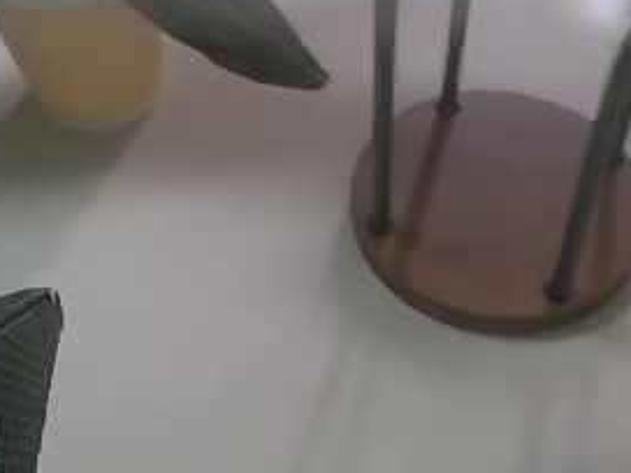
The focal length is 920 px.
Measure the straight-line distance from the spot at 330,462 to the spot at 98,216. Report lengths in meters. -> 0.128
So how far away from us is the spot at 592,404 in this picture? Report lengths in meters. -> 0.285
What's the camera depth reading for the spot at 330,462? Report lengths in meters. -> 0.275
What distance separates the spot at 61,219 from the spot at 576,321? Report lengths in meters. -> 0.185
Can you tell how far the spot at 465,434 is from the camera? Report lengths in meters. -> 0.280
What is the distance between the spot at 592,404 and the spot at 465,434, measured point to point? Report lengths in meters. -> 0.041
